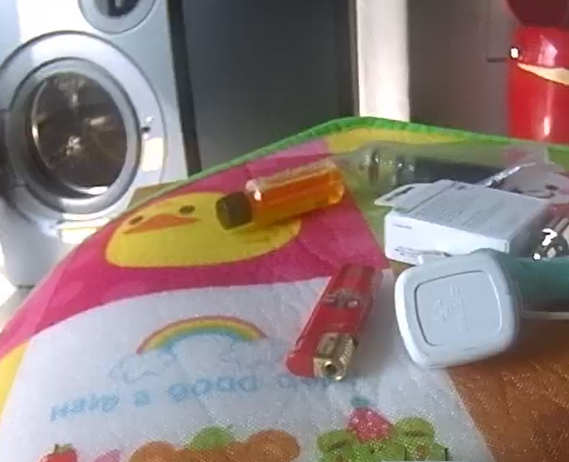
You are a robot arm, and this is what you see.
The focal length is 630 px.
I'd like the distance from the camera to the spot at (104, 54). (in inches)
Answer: About 52.2 inches from the camera.
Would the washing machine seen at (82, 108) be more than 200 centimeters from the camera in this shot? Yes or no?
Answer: No.
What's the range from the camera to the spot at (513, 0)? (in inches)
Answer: 51.0 inches, roughly.
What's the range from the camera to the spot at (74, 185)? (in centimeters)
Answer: Estimated at 154.8 centimeters.
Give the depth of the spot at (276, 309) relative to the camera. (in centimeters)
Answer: 29.4 centimeters or so.
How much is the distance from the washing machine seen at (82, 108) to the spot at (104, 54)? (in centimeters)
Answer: roughly 19.2 centimeters
